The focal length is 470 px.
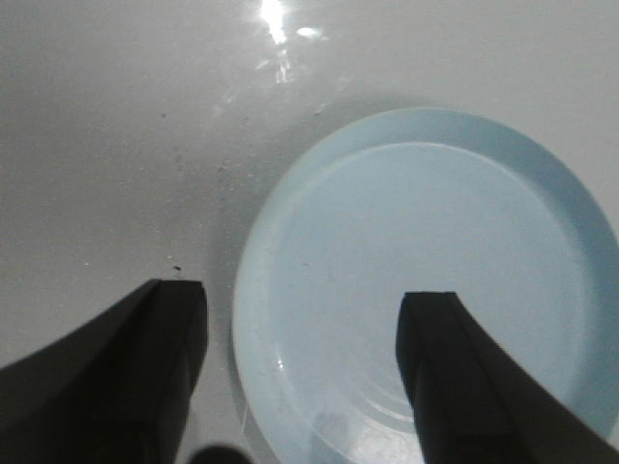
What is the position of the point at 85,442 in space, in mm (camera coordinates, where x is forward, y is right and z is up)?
(71, -33, -34)

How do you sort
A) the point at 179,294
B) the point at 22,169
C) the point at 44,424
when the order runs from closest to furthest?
1. the point at 44,424
2. the point at 179,294
3. the point at 22,169

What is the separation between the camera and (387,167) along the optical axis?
234 mm

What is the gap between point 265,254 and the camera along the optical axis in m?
0.222

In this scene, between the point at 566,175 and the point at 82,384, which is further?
the point at 566,175

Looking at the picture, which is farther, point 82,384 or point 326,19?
point 326,19

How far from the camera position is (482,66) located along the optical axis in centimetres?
24.7

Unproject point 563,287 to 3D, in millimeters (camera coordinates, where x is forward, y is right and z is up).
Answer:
(240, 127, -39)

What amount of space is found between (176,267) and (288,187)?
6.3cm

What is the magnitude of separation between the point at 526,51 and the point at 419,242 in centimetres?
11.7

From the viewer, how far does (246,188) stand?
224 millimetres

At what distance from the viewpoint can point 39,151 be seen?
0.213 meters

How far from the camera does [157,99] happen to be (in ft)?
0.730

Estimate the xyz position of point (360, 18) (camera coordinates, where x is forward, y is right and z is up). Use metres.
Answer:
(0.241, 0.025, 0.097)

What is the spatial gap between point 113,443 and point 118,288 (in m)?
0.151

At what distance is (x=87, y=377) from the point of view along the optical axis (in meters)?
0.075

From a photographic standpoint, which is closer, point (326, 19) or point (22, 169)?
point (22, 169)

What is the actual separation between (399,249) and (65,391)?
17.9cm

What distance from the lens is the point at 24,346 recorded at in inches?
8.03

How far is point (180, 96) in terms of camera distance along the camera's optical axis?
0.224 metres

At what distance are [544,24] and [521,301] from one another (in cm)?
14.6

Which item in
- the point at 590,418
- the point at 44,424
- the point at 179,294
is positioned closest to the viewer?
the point at 44,424

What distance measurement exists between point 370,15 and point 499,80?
0.244ft
